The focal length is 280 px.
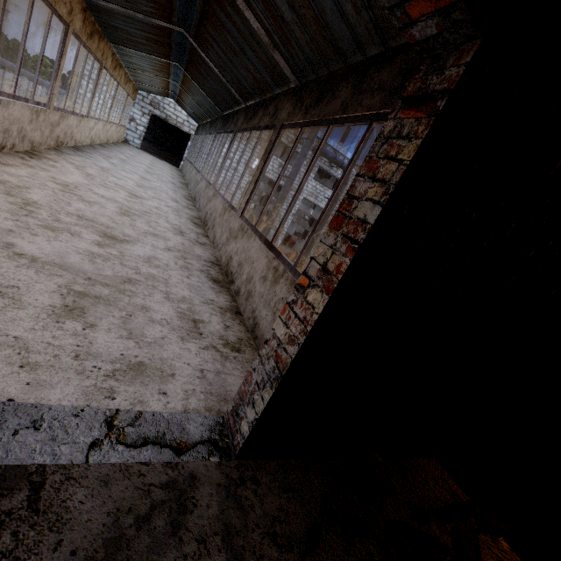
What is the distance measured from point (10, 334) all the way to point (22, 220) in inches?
73.2

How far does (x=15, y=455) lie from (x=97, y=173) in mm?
6633

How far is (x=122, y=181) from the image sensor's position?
21.9 feet

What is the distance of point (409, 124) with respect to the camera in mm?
1188

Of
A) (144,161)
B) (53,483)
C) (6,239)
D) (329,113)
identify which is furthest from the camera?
(144,161)

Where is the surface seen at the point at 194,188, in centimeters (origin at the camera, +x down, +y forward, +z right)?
(-334, 1012, -311)

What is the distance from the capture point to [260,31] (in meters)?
3.67

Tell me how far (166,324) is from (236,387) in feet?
2.74

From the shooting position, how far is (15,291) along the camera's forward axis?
1.94m

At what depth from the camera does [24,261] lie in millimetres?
2273

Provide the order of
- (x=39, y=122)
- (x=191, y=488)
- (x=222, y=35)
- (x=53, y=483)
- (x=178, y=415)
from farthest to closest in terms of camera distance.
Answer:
(x=39, y=122) > (x=222, y=35) > (x=178, y=415) > (x=191, y=488) > (x=53, y=483)

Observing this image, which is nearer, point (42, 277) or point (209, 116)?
point (42, 277)

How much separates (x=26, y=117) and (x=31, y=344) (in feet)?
17.6

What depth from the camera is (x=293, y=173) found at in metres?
19.5

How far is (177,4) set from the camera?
480 cm

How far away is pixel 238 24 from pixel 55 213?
3589 mm

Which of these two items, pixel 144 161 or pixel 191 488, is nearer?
pixel 191 488

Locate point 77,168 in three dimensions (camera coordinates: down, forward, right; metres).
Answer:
(-2.30, 5.78, -4.18)

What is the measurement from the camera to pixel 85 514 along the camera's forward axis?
1072 millimetres

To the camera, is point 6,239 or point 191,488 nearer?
point 191,488

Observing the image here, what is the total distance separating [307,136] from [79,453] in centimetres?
2091

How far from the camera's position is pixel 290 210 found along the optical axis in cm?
316

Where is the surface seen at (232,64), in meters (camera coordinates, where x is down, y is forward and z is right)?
(-4.12, 5.35, -0.91)
